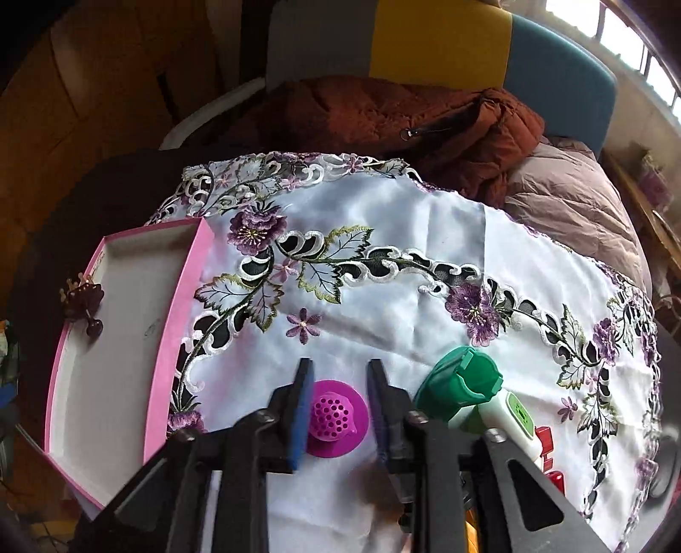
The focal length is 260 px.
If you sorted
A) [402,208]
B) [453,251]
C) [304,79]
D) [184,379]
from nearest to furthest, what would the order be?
[184,379] → [453,251] → [402,208] → [304,79]

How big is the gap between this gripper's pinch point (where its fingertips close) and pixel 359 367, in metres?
0.066

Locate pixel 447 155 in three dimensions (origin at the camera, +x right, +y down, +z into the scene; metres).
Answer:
(0.206, -0.270, 0.411)

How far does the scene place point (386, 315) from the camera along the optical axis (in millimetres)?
210

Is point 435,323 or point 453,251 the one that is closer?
point 435,323

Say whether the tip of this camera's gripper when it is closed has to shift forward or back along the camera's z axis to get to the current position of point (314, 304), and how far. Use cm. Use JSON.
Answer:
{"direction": "forward", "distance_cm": 8.2}

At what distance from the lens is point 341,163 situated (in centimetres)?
30.4

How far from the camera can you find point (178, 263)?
0.787ft

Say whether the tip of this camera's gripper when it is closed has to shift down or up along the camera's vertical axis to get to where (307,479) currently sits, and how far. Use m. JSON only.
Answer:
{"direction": "down", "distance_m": 0.092}

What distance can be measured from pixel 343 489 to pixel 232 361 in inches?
5.21

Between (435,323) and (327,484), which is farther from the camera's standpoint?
(435,323)

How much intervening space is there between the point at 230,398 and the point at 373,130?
0.482 meters

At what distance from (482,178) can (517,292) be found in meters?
0.282

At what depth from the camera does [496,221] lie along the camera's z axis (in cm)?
26.1

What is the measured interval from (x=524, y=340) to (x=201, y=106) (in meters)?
1.460

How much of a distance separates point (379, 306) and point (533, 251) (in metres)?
0.213

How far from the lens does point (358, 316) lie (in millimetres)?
209

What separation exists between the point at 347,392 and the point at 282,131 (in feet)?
1.808

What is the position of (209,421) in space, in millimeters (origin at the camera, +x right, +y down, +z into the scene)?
(-101, 97, 170)

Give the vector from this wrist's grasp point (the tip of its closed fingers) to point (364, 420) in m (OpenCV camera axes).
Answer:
(0.017, 0.049, 0.039)

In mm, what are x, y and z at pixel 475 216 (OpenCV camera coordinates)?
(158, -94, 263)

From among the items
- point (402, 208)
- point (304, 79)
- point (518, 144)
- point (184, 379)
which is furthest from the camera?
point (304, 79)

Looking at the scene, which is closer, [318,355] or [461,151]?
[318,355]

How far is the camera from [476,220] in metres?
0.260

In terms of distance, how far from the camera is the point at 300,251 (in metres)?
0.245

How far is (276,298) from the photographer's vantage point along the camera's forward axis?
0.216 metres

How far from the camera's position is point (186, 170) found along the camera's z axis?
0.972 feet
